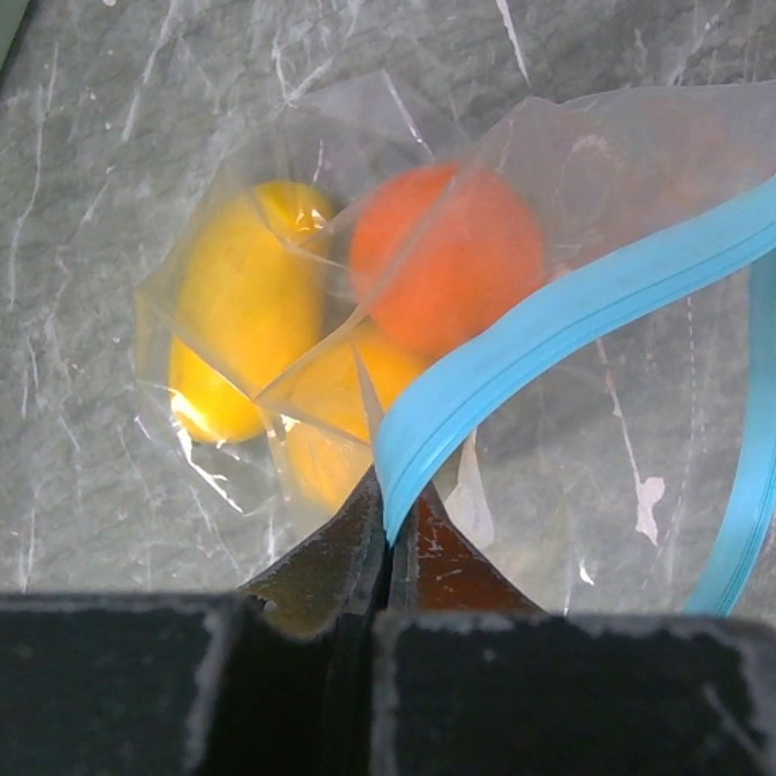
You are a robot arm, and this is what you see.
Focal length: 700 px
Judging from the image, the yellow oval fruit located at (x=249, y=303) is about 12 cm long.
Measured from the camera, the yellow oval fruit located at (x=249, y=303) is 30 cm away.
